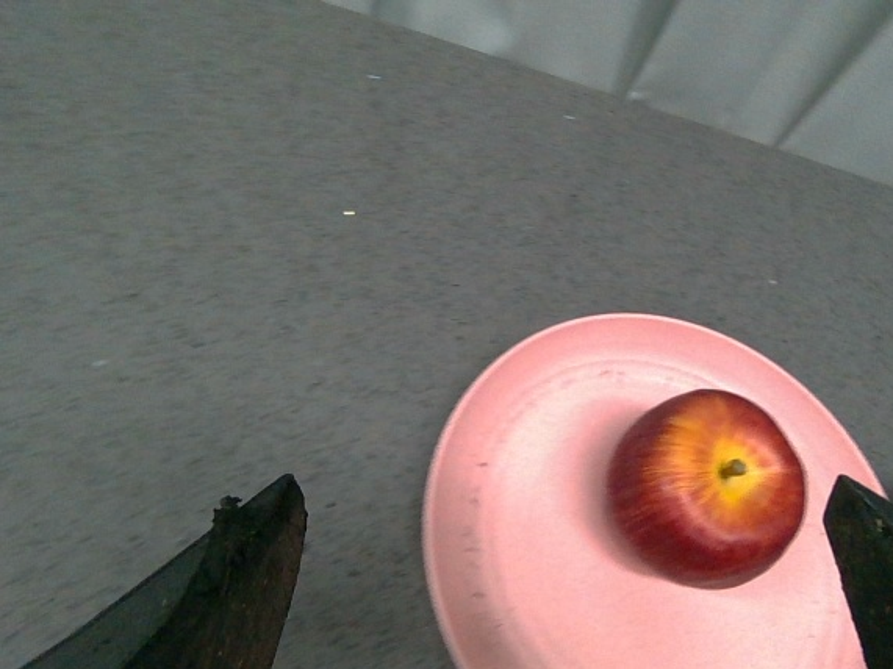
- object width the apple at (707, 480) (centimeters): 7.6
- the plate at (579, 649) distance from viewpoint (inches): 10.4
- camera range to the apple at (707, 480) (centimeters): 23.6
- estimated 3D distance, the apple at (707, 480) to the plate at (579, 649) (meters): 0.093
